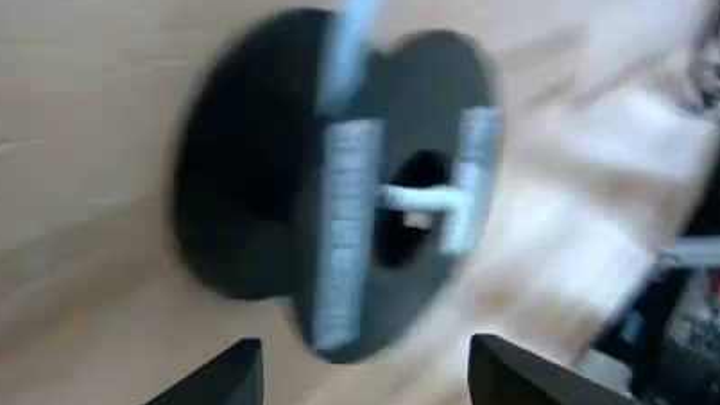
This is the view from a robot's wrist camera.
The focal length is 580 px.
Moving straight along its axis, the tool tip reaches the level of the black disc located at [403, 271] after 2.1 cm.
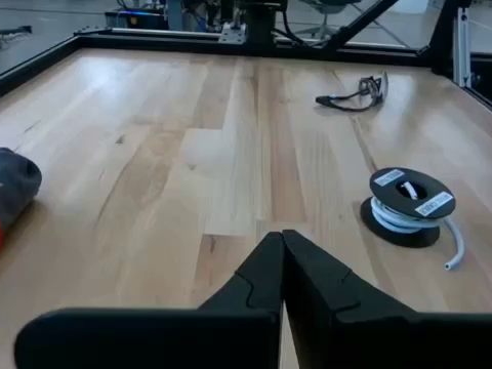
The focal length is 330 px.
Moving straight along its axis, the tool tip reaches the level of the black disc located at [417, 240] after 14.7 cm.
